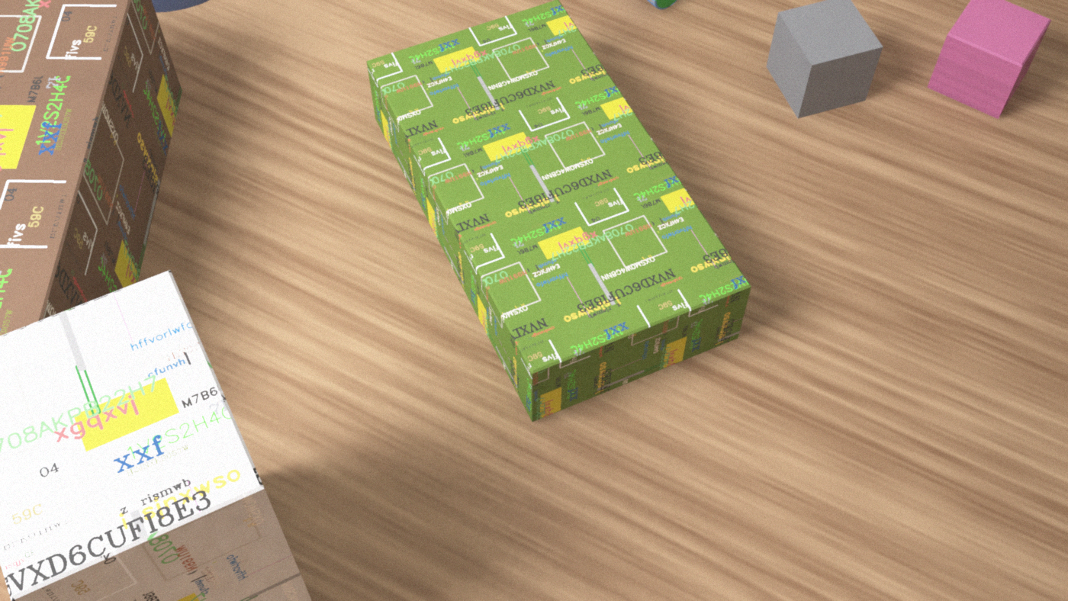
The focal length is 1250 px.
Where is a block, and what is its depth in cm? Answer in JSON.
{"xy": [823, 56], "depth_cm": 53.3}
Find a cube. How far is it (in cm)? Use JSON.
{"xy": [988, 54], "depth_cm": 53.6}
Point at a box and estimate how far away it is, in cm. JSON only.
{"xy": [554, 208], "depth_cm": 48.2}
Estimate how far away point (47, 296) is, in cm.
41.7
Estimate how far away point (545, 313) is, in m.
0.456
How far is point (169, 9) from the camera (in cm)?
59.5
